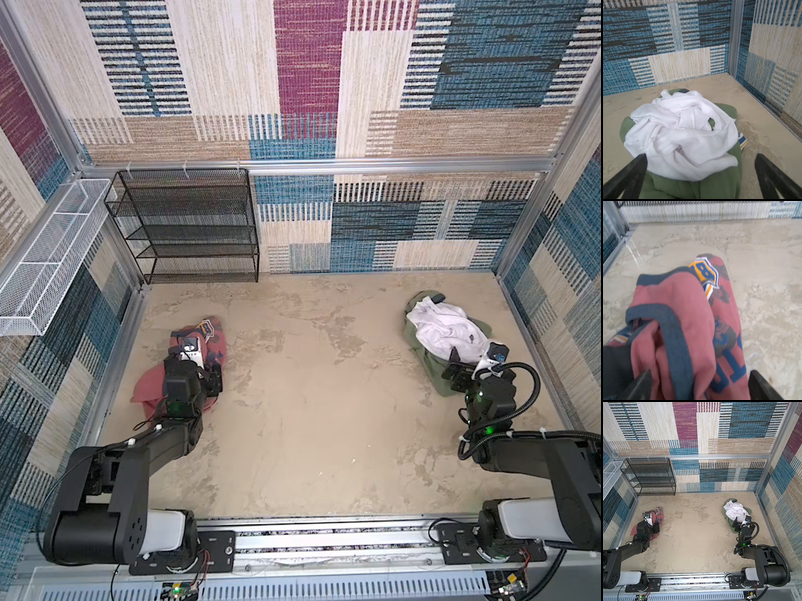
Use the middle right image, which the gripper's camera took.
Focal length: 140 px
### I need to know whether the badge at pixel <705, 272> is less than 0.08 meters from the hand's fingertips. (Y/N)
N

